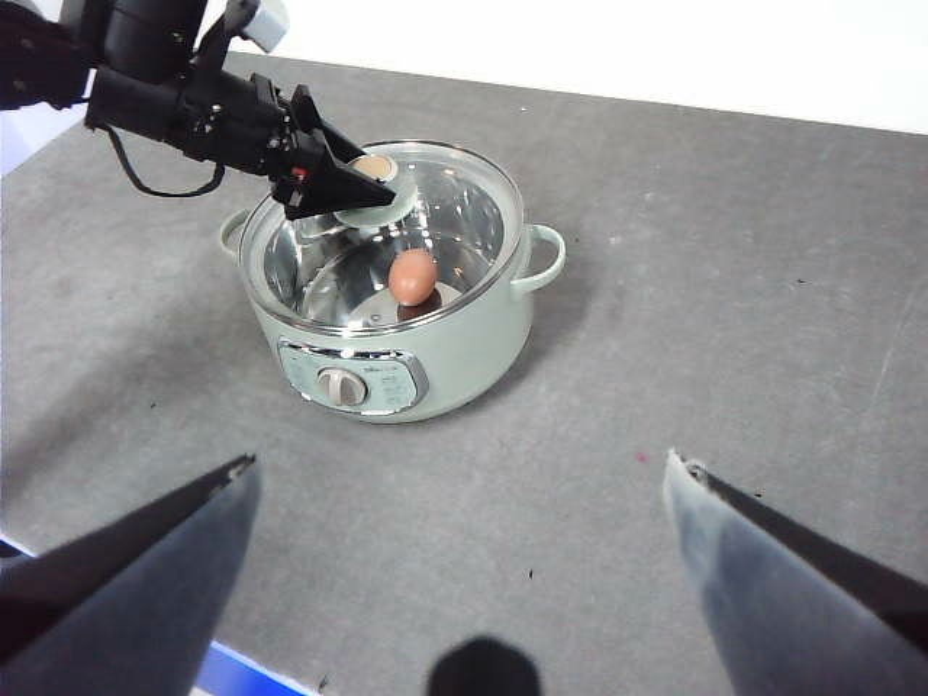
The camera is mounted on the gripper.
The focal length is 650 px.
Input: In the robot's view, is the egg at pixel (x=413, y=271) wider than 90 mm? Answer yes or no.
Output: no
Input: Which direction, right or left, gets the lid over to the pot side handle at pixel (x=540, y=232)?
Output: right
